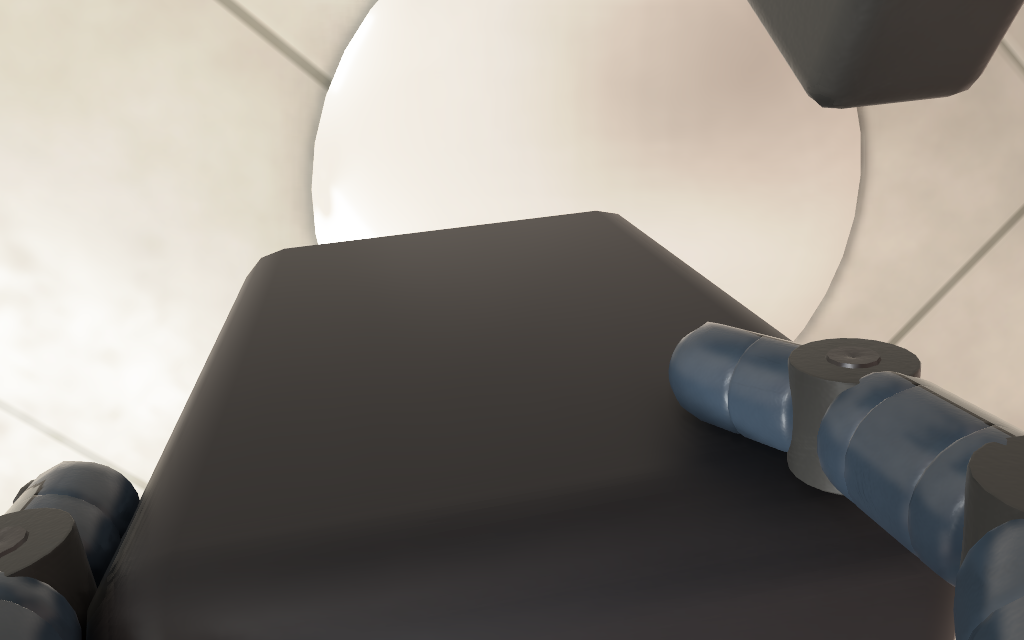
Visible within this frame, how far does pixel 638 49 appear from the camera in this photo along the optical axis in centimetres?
45.9

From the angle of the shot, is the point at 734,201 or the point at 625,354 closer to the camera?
the point at 625,354

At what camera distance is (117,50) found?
1.469ft

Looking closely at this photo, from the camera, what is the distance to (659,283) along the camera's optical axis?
0.183m

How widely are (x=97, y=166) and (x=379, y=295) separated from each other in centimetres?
36.2

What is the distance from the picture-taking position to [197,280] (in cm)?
49.8

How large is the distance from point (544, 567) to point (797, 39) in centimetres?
6.9

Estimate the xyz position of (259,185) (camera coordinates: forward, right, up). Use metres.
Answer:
(0.483, -0.157, 0.084)

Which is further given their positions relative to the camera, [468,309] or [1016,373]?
[1016,373]

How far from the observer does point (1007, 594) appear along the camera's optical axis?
0.061m

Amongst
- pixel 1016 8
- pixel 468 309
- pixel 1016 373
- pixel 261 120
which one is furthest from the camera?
pixel 1016 373

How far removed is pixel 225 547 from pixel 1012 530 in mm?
89

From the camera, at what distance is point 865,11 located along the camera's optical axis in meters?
0.067

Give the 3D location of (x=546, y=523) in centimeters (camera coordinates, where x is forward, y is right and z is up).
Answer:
(10.3, 0.5, -2.7)

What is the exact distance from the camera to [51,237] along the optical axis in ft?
1.567

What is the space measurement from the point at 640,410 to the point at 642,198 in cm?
37.8

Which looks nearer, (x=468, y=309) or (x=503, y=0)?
(x=468, y=309)

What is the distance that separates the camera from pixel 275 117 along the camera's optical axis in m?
0.471

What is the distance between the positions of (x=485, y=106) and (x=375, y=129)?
6.7cm

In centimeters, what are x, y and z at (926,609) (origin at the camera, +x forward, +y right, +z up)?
(11.0, 5.9, -4.1)

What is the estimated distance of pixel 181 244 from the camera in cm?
48.9

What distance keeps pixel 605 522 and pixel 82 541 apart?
7.3 cm

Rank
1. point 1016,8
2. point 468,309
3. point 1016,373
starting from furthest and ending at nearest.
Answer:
point 1016,373 > point 468,309 > point 1016,8
